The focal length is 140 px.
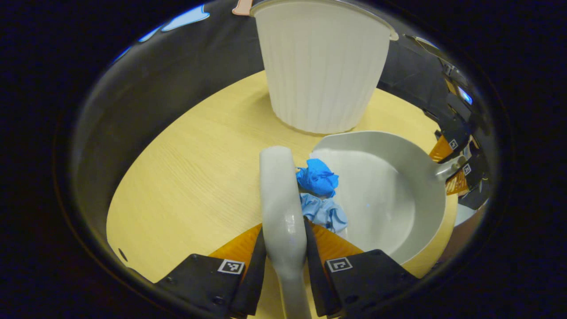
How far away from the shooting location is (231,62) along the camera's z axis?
325 millimetres

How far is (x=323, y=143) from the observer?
0.20m

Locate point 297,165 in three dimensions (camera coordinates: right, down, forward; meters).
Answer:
(0.019, 0.006, 0.188)

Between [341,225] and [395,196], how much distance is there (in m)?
0.11

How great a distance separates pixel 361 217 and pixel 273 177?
12.7 centimetres

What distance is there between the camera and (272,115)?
0.25 metres

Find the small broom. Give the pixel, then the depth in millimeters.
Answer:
[280, 195], 117 millimeters

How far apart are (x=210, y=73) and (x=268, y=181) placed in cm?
40.7

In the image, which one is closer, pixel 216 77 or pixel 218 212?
pixel 218 212

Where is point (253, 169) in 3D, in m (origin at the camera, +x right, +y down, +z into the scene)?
(-0.040, 0.011, 0.186)

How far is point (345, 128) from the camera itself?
21.7 centimetres

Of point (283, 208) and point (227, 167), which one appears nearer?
point (283, 208)

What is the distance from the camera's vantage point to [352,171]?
183mm

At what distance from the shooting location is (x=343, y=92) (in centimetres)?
15.2

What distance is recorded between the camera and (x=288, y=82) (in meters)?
0.16

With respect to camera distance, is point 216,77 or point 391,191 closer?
point 391,191

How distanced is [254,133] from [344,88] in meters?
0.16

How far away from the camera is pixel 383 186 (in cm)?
16.8
